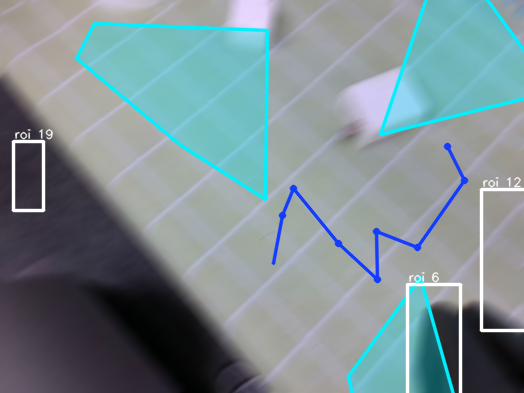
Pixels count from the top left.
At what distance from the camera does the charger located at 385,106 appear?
about 38.6 cm

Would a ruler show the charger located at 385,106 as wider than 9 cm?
no

